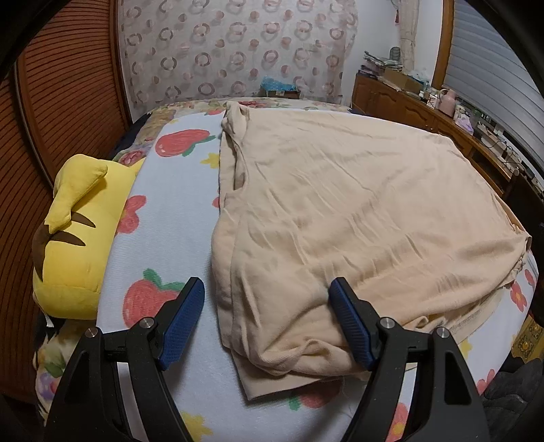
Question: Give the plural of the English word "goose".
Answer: Geese

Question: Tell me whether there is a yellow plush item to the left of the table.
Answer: Yes, there is.

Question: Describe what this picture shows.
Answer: A rumpled tan cloth lies spread over a table with a fruit-patterned white covering, with black gripper fingers in the foreground, a yellow plush item on the left and a cluttered wooden counter on the right.

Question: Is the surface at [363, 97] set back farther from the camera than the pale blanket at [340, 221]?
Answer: yes

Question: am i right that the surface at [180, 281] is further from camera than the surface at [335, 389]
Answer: yes

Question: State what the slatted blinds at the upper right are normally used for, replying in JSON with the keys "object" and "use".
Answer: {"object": "window blinds", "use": "controlling light and privacy at a window"}

